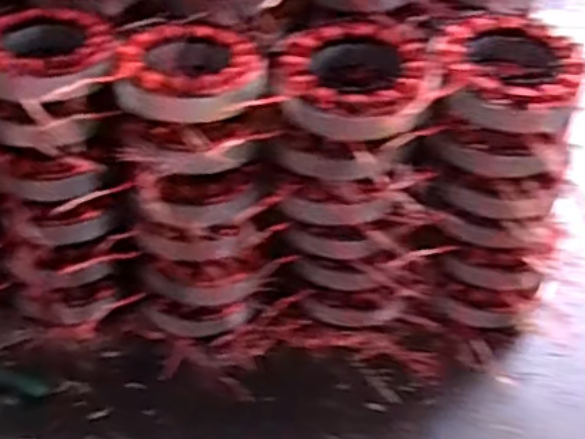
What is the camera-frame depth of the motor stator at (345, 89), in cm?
44.8
